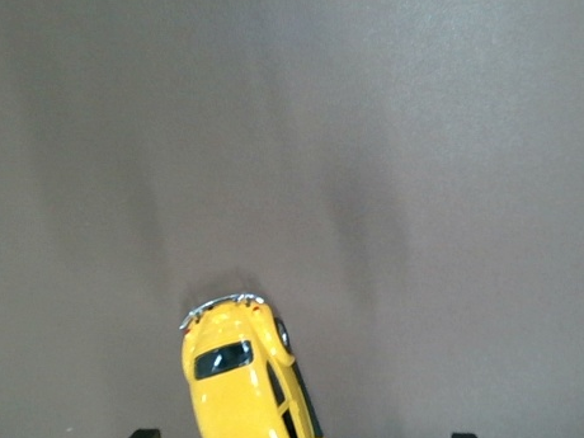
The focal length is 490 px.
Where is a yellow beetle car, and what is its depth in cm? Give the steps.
Pixel: (259, 428)
Endpoints: (200, 431), (306, 393)
Size in pixels = sqrt((306 - 200)**2 + (431 - 393)**2) = 113 px
Real size ~ 5.0 cm
Depth = focal length * real size / size in pixels = 490 * 5.0 / 113 = 21.7 cm
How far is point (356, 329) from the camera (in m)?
0.23
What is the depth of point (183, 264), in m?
0.23
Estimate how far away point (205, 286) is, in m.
0.23
